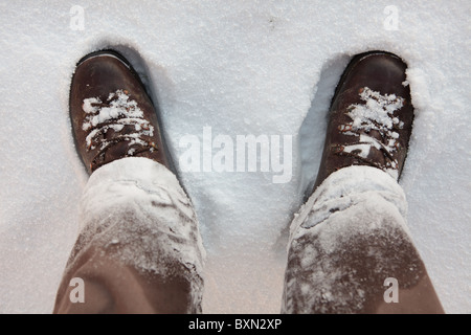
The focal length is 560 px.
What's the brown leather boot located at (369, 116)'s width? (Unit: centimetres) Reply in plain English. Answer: 10.6 centimeters wide.
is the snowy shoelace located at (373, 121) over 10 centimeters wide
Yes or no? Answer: No.
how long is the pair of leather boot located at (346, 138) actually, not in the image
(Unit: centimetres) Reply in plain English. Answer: I'd guess 43.4 centimeters.
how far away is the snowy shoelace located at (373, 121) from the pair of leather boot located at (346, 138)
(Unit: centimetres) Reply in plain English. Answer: Somewhere around 4.5 centimeters.
